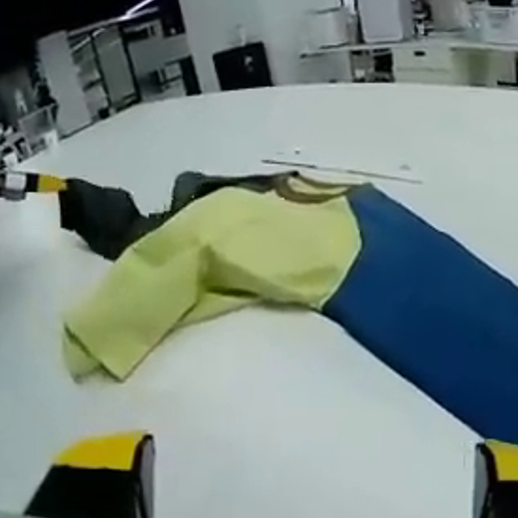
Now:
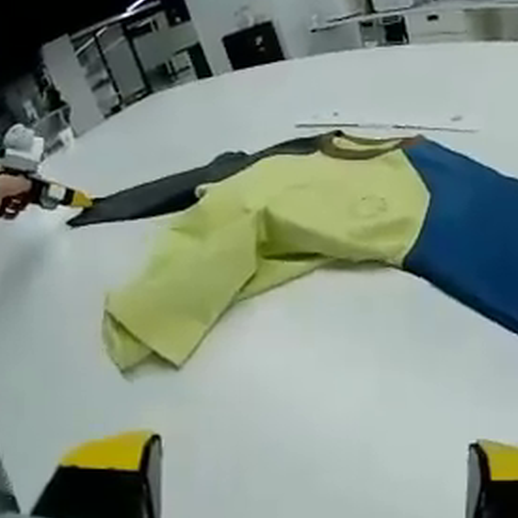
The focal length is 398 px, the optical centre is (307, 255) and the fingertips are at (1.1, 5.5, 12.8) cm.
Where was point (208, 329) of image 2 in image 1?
[149, 350]
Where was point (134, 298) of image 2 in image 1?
[88, 313]
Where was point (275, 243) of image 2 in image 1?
[215, 278]
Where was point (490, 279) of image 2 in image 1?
[401, 332]
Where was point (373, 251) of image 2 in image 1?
[297, 295]
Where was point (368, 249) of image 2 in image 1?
[292, 292]
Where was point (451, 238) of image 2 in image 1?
[371, 289]
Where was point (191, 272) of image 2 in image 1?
[140, 294]
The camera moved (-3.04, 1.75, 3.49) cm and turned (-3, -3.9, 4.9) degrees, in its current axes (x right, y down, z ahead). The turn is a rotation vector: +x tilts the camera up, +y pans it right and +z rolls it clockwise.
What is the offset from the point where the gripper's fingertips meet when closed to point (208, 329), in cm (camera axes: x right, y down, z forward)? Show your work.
Same point in image 1: (149, 350)
Lens distortion: too large to triangulate
Depth by eye ≈ 28.2 cm
Right of the camera ≈ -7.3 cm
Down from the camera ≈ 5.4 cm
Offset = (right, down, depth) − fingertips = (-7.3, 5.4, 28.2) − (1.1, 5.5, 12.8) = (-8.4, -0.1, 15.4) cm
Would closing now pinch that exact spot? no
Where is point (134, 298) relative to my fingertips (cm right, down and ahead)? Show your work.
Same point in image 1: (88, 313)
Lens distortion: too large to triangulate
Depth by eye ≈ 27.5 cm
Right of the camera ≈ -12.8 cm
Down from the camera ≈ 3.2 cm
Offset = (right, down, depth) − fingertips = (-12.8, 3.2, 27.5) − (1.1, 5.5, 12.8) = (-13.9, -2.3, 14.7) cm
Would closing now pinch that exact spot? no
